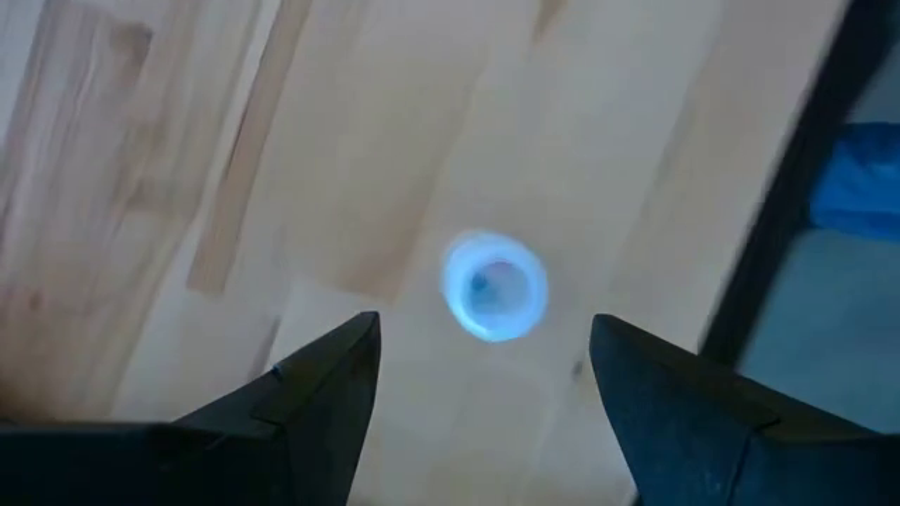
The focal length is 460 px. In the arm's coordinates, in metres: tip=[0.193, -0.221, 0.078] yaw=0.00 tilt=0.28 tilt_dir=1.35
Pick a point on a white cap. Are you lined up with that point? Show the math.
White cap: at (494, 287)
Spot straight below the gripper: (461, 280)
Error right in the image ≈ 0.016 m
Error up in the image ≈ -0.004 m
Image right, in the arm's axes = (cos(yaw), sin(yaw)) = (cos(0.00), sin(0.00)) = (1.000, 0.000)
Image up, in the arm's axes = (-sin(yaw), cos(yaw)) = (0.000, 1.000)
Move = error right × image right + error up × image up = 0.016 × (1.000, 0.000) + (-0.004) × (0.000, 1.000) = (0.016, -0.004) m
New position = tip + move = (0.193, -0.221) + (0.016, -0.004) = (0.209, -0.225) m
Distance to move = √(0.016² + (-0.004)²) = 0.016 m
Lined up (within 0.02 m)? 0.016 < 0.02, so yes
